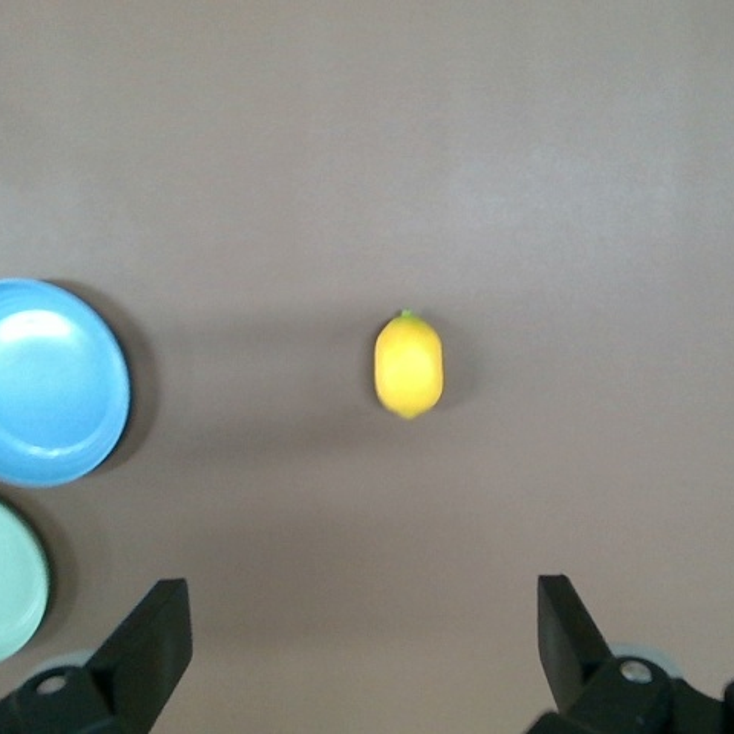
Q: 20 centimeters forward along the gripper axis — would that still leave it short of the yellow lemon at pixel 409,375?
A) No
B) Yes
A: B)
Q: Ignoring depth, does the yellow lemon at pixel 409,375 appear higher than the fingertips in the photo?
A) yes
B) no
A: A)
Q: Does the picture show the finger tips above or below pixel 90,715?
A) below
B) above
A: B)
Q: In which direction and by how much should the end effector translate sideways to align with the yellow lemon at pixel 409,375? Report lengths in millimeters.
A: 18 millimeters to the right
